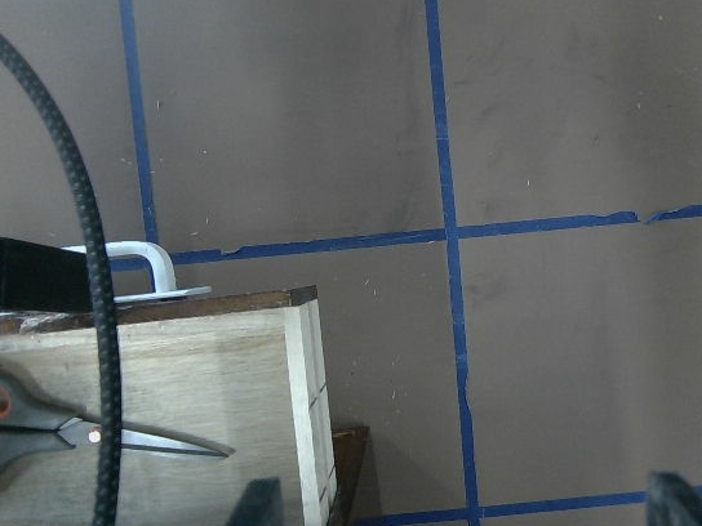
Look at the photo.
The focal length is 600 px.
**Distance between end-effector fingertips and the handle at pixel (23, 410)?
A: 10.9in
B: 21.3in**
A

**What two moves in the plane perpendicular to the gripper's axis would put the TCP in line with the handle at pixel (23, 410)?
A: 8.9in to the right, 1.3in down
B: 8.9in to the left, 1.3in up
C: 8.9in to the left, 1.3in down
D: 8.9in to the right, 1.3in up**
C

